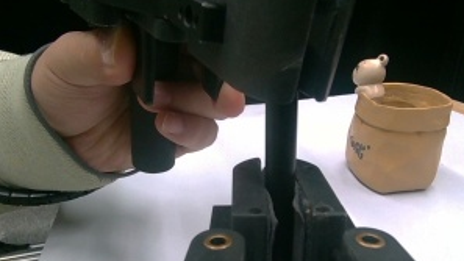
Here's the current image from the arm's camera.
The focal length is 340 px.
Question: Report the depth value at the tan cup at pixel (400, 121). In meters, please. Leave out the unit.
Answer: 0.255

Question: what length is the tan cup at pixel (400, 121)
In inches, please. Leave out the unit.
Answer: 4.0

